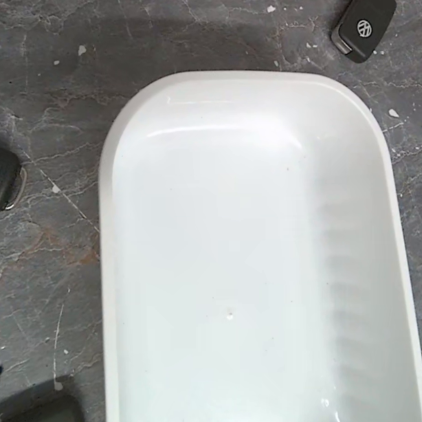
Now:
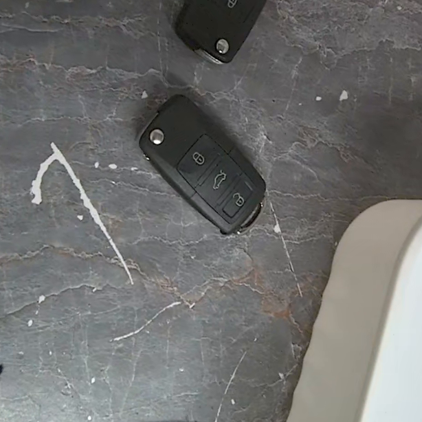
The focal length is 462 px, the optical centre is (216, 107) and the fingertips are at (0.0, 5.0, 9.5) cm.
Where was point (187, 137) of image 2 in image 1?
out of view
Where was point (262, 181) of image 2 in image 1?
[13, 155]
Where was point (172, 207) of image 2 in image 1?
out of view
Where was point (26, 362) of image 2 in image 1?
out of view
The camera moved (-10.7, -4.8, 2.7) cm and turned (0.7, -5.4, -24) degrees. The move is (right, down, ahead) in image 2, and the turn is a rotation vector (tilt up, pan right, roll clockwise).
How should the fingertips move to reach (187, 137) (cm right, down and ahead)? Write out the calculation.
In image 1: out of view, so can't triangulate
Depth by eye ≈ 21.0 cm
Right of the camera = (x - centre x) * depth / focal length = (187 - 216) * 21.0 / 462 = -1.3 cm
Down from the camera = (y - centre y) * depth / focal length = (137 - 107) * 21.0 / 462 = 1.4 cm
From the fingertips = (right, down, depth) - fingertips = (-1.3, 1.4, 21.0) - (0.0, 5.0, 9.5) = (-1.3, -3.6, 11.5) cm
Would closing now pinch that exact spot? no
